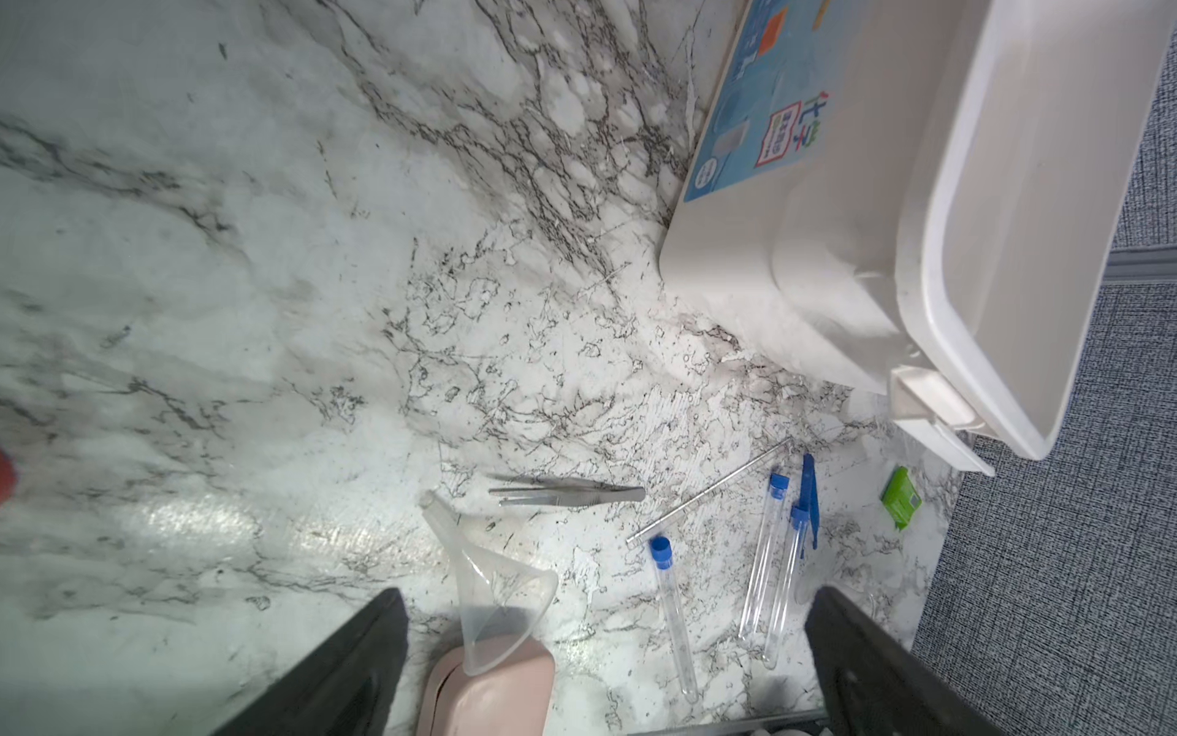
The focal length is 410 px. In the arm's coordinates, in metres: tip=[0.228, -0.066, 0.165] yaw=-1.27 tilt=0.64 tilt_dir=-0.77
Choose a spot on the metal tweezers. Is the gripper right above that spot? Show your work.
Metal tweezers: at (549, 494)
Spot straight below the gripper: (442, 431)
Gap right in the image ≈ 0.063 m
Gap up in the image ≈ -0.050 m
Image right, in the arm's axes = (cos(yaw), sin(yaw)) = (cos(-1.27), sin(-1.27)) = (0.296, -0.955)
Image up, in the arm's axes = (-sin(yaw), cos(yaw)) = (0.955, 0.296)
Move = gap right × image right + gap up × image up = 0.063 × (0.296, -0.955) + (-0.050) × (0.955, 0.296) = (-0.029, -0.075) m
Target = tip + move = (0.228, -0.066) + (-0.029, -0.075) = (0.199, -0.141) m
Distance to move = √((-0.029)² + (-0.075)²) = 0.080 m
Lined up (within 0.02 m)? 0.080 ≥ 0.02, so no
